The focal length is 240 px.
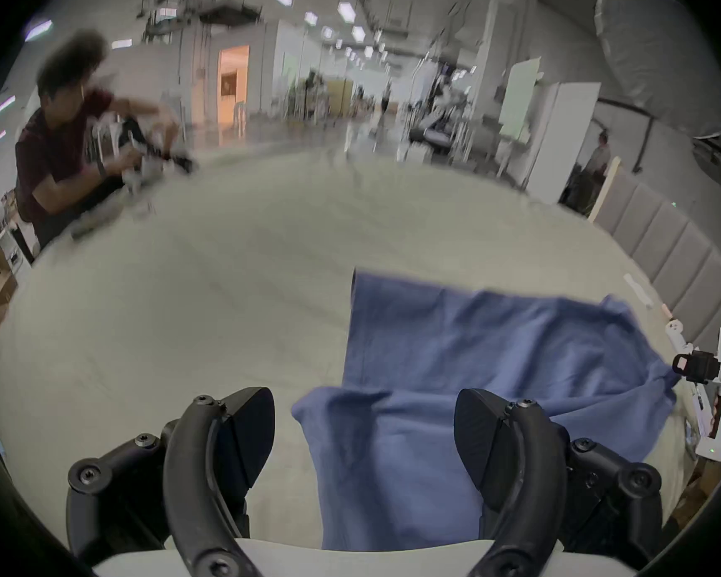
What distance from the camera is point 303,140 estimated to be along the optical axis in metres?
3.19

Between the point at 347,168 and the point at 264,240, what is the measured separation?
38.7cm

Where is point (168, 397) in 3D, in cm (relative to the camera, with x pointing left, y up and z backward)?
(17.0, -9.7, -15.1)

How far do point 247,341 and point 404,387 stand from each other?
15.0 centimetres

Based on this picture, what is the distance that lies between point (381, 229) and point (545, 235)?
47.3cm

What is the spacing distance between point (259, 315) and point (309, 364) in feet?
0.25

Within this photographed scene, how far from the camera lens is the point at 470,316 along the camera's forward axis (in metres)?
0.24

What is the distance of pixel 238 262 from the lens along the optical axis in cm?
28.0

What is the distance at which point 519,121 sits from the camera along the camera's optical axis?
7.962 ft

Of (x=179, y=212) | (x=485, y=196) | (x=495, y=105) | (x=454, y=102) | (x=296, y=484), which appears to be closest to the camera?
(x=296, y=484)

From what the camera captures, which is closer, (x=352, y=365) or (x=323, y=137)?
(x=352, y=365)

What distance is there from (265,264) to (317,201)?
19.3 cm

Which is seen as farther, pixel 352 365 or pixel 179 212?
pixel 179 212

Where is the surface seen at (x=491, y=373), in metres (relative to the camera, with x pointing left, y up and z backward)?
(-0.131, -0.086, -0.205)

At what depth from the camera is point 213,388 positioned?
169 millimetres

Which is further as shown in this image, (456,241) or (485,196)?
(485,196)

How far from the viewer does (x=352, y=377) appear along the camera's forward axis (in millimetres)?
195

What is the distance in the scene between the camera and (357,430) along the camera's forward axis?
0.521 ft

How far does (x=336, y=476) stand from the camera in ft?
0.43

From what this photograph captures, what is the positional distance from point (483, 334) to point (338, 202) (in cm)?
33.7

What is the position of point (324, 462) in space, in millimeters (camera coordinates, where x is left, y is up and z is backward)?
(26, -120, -135)

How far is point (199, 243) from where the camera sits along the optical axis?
299 mm

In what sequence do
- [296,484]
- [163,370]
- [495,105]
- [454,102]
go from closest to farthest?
[296,484] → [163,370] → [454,102] → [495,105]
